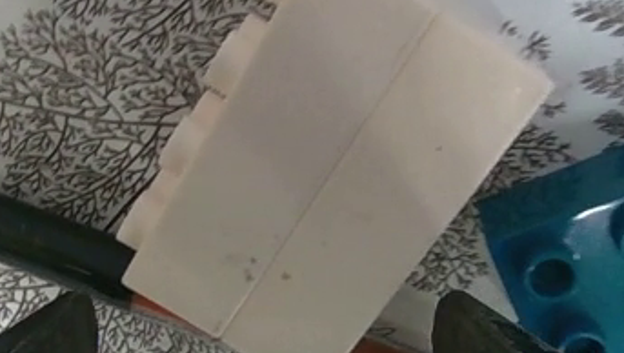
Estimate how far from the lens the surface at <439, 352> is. Roughly 14.4 centimeters from the viewpoint.
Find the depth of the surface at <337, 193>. Roughly 11.9 centimeters.
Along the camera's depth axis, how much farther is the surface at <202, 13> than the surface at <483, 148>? 2.8 centimeters.
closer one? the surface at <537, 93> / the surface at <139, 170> The surface at <537, 93>, I think.
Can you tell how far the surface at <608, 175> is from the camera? About 13.7 centimeters.
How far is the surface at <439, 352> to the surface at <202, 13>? Straight line: 7.5 centimeters.
